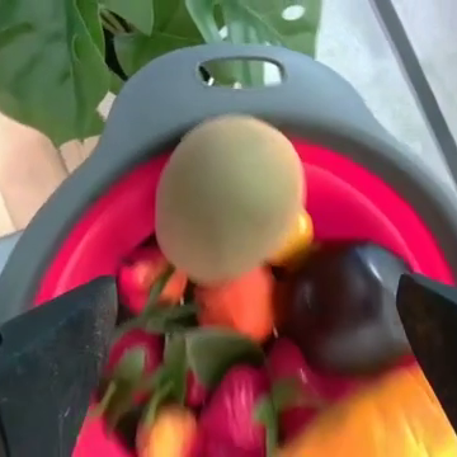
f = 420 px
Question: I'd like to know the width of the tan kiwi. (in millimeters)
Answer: Best guess: 47 millimeters.

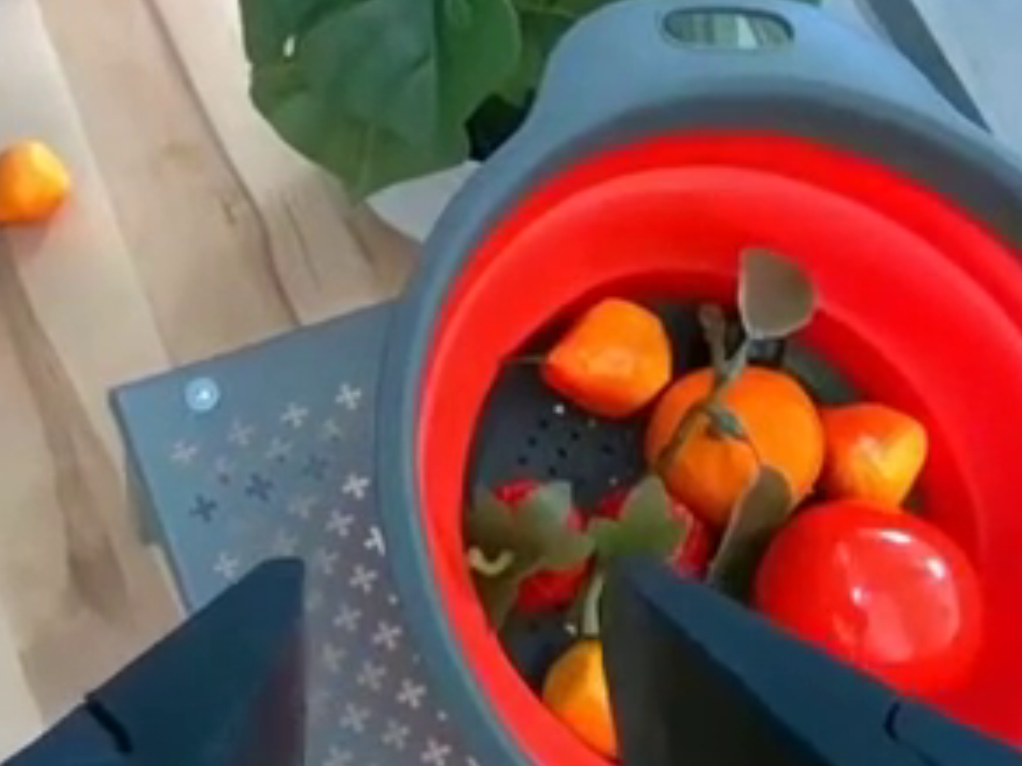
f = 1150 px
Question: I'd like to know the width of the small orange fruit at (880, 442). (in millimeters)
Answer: Best guess: 27 millimeters.

